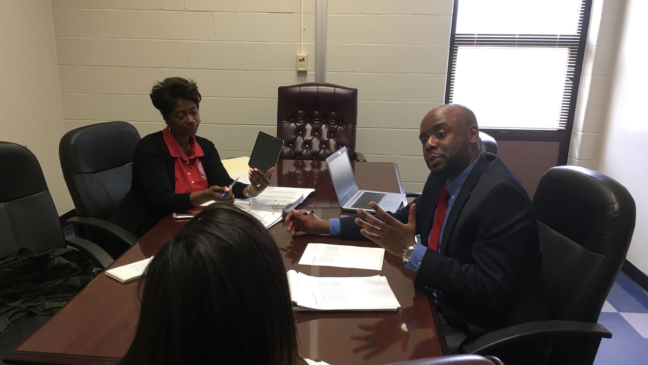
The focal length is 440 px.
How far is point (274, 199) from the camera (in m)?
1.989
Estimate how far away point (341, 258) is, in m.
1.447
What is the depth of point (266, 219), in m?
1.789
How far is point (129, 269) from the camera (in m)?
1.297
